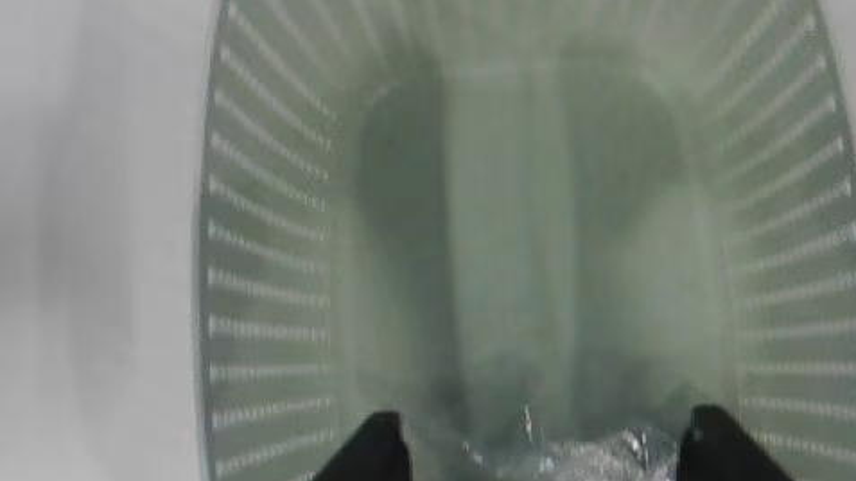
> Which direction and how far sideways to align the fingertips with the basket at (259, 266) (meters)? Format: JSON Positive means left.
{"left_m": 0.073}
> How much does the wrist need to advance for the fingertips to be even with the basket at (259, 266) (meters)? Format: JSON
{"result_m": 0.114}
